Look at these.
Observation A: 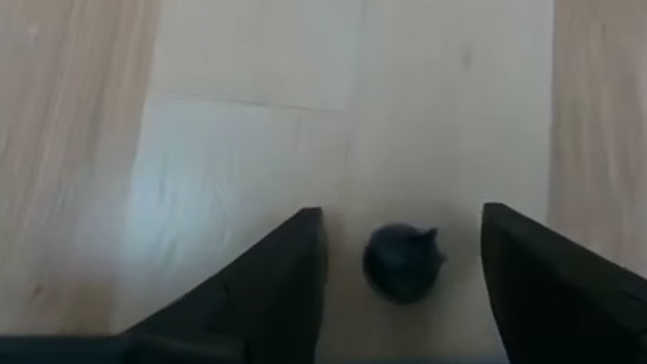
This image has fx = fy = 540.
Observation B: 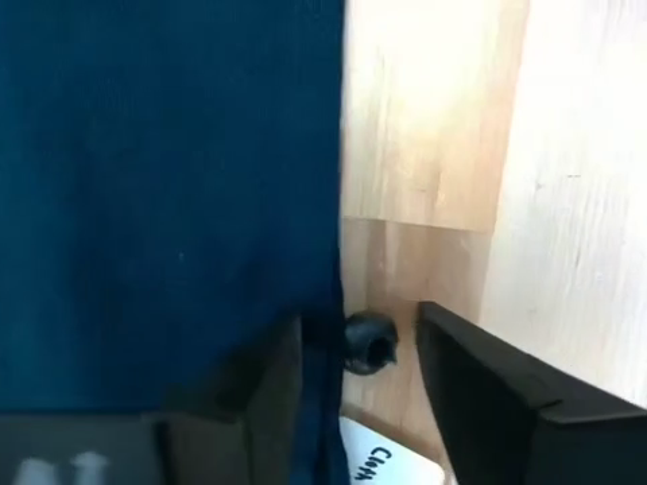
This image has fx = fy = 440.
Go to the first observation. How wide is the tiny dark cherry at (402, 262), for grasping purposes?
To grasp the tiny dark cherry at (402, 262), the gripper must open about 0.016 m.
